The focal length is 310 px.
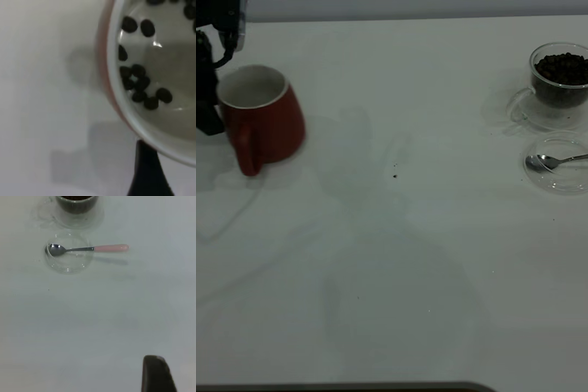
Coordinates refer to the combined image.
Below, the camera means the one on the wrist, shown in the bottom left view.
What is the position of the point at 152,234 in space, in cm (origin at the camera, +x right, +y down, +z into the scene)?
(10.1, -11.2, 58.7)

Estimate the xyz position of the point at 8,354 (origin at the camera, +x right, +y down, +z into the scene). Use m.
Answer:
(-0.135, 0.091, 0.468)

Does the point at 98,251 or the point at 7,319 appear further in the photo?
the point at 98,251

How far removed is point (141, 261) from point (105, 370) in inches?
8.15

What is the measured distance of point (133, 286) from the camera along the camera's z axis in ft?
1.744

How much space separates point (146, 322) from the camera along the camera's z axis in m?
0.501

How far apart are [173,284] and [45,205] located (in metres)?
0.292

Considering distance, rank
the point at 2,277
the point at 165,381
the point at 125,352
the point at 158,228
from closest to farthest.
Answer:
the point at 165,381 → the point at 125,352 → the point at 2,277 → the point at 158,228

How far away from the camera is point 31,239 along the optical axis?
57.2cm

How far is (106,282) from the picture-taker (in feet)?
1.752

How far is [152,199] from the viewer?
2.062ft

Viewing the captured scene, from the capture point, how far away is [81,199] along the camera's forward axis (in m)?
0.543

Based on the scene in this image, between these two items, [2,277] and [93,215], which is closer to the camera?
[2,277]

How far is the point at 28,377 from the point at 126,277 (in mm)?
230

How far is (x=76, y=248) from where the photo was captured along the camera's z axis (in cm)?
56.7

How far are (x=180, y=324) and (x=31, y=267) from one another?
26.7 centimetres

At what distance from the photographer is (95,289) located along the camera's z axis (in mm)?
527
